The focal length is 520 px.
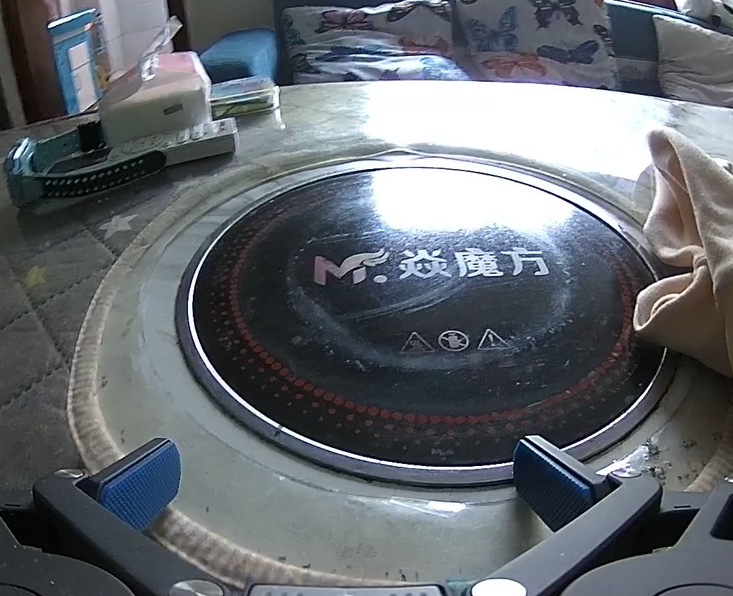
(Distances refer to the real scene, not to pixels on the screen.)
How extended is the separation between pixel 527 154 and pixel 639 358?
0.201m

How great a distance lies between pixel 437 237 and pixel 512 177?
92 millimetres

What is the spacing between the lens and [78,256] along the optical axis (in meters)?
0.257

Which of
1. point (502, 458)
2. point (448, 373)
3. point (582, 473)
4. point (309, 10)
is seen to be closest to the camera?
point (582, 473)

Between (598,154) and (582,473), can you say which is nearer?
(582,473)

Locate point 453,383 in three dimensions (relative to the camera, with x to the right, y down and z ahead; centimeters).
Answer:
(3.1, 3.1, 18.4)

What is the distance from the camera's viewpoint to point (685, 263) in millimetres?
227

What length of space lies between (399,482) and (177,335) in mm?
113

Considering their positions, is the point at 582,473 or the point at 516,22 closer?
the point at 582,473

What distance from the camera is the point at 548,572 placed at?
0.208 ft

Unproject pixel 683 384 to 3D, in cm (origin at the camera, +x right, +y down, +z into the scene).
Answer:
(12.6, 3.3, 17.5)

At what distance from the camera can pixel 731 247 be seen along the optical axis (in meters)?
0.162

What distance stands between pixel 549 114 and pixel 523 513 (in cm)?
38.3

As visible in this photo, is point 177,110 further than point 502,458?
Yes

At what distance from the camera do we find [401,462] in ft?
0.516

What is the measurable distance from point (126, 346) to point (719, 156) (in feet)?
1.542

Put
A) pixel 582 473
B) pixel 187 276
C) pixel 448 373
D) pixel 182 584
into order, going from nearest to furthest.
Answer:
pixel 182 584 → pixel 582 473 → pixel 448 373 → pixel 187 276

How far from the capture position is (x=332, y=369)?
0.191m

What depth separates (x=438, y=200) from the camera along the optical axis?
0.297 m

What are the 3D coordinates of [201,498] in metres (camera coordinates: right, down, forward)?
(-0.050, 0.061, 0.144)

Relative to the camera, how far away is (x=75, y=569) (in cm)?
5.6

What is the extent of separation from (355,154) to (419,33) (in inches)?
61.42

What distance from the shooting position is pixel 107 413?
0.170 metres
